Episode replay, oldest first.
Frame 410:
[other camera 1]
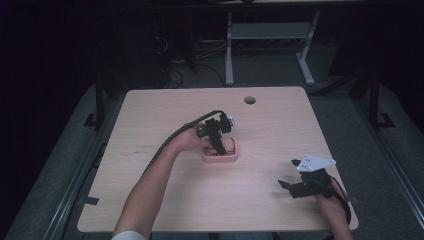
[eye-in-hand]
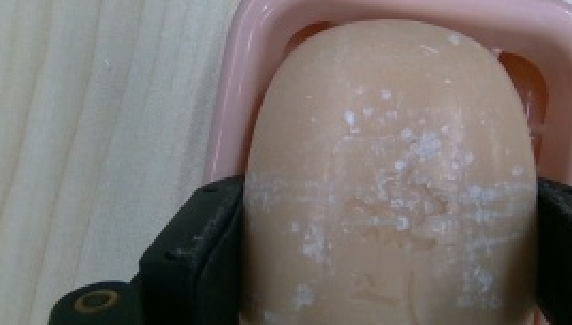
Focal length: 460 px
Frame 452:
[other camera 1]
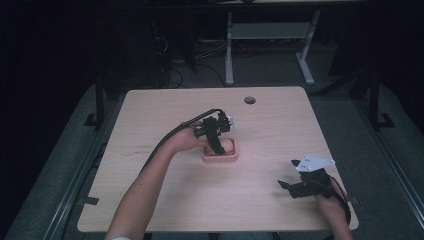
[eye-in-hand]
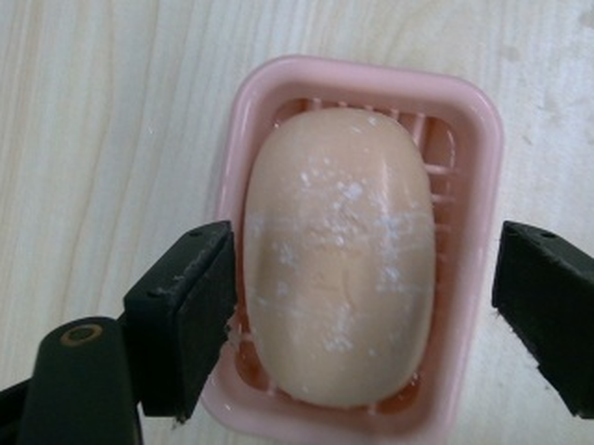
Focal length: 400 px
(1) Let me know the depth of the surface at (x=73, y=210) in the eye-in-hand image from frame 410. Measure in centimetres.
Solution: approx. 14cm
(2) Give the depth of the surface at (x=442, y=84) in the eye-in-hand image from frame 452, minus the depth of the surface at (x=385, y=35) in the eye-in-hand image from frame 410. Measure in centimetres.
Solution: 4cm
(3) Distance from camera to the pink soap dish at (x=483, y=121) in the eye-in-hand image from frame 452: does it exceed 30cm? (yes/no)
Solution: no
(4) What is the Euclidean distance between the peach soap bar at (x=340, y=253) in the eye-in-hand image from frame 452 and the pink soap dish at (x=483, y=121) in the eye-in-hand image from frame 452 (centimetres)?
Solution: approx. 6cm
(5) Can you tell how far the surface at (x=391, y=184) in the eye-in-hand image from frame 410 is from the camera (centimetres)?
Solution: approx. 7cm
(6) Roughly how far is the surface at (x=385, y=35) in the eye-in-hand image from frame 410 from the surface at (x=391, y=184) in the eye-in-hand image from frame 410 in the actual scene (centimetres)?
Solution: approx. 3cm
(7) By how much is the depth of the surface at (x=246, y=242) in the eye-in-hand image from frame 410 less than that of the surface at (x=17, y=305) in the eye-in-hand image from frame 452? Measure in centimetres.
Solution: 9cm
